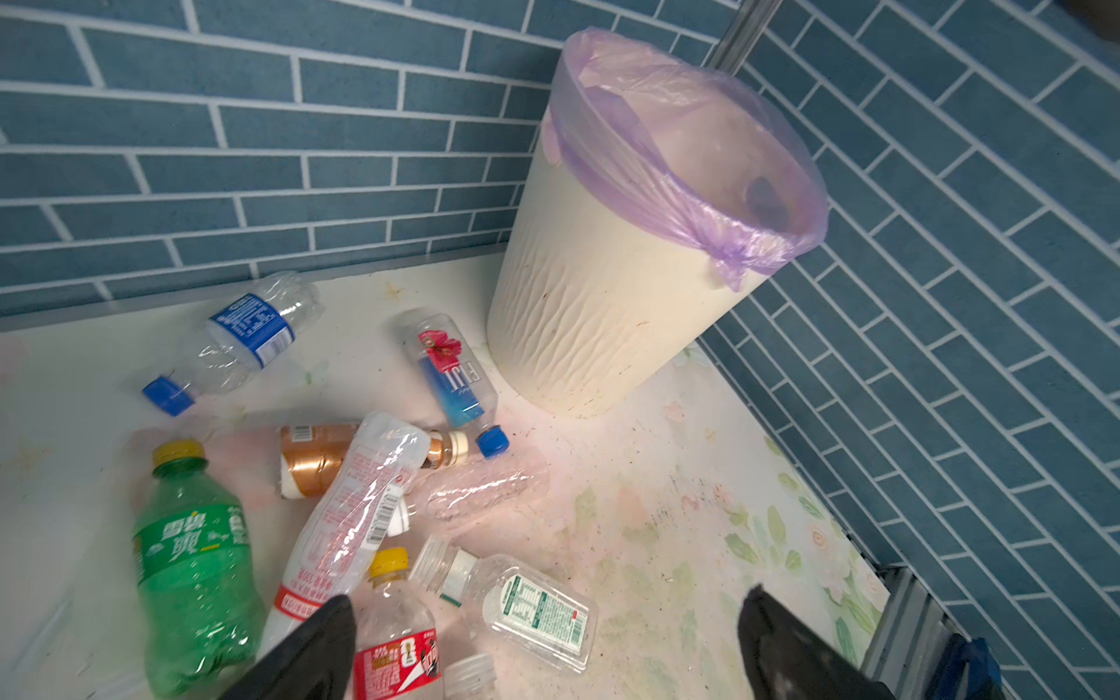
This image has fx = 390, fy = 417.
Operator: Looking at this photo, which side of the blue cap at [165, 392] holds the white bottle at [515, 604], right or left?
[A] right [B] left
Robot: [A]
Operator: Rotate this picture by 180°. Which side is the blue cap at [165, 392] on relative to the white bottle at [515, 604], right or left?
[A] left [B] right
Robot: [B]
